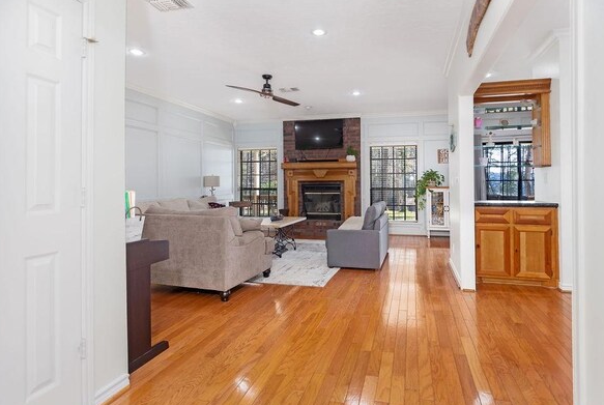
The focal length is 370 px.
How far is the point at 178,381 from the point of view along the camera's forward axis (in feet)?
7.07

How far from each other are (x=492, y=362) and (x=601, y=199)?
157cm

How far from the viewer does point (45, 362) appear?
5.42 feet

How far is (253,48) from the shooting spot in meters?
4.44

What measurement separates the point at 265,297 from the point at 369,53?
322cm

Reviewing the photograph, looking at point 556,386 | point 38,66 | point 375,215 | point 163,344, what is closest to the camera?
point 38,66

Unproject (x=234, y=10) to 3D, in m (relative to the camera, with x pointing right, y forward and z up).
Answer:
(-0.64, 3.51, 1.81)

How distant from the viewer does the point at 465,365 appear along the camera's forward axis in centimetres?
231

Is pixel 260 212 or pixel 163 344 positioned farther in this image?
pixel 260 212

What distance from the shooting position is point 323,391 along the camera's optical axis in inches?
80.3

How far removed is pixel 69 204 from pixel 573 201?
214 cm

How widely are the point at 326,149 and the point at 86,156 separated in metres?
7.18

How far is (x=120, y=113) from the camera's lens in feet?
6.93

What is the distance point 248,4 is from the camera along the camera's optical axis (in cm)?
339

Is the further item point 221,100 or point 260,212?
point 260,212

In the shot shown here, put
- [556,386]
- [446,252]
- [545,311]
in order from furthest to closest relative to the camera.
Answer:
[446,252] → [545,311] → [556,386]

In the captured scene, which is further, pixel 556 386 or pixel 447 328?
pixel 447 328

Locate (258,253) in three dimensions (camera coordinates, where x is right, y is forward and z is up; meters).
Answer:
(-0.52, 4.38, -0.61)

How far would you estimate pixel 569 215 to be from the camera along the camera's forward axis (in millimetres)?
3894

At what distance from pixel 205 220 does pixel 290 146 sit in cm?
555

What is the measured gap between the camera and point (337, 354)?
2.50 m

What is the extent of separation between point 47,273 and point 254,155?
7996 mm

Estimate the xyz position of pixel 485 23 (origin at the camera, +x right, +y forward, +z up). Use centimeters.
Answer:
(132, 266, 128)
